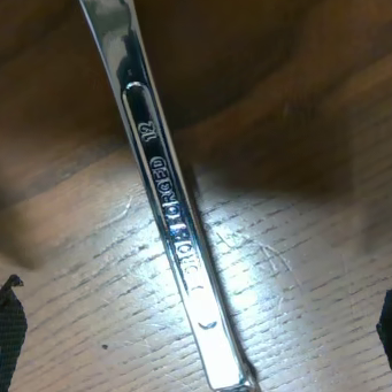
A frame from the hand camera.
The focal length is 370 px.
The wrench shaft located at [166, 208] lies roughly 0.030 m from the fingertips.
